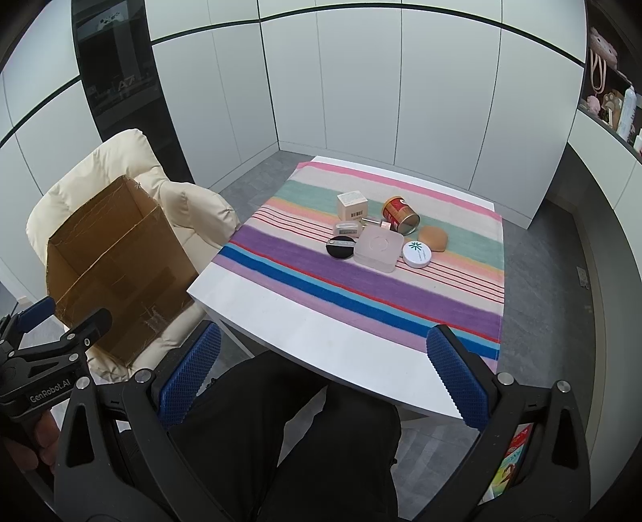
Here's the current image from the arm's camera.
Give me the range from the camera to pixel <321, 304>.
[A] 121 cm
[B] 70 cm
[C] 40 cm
[C] 40 cm

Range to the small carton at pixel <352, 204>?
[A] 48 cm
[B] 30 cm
[A] 48 cm

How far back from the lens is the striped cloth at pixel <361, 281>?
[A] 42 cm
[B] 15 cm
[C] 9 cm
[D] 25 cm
[A] 42 cm

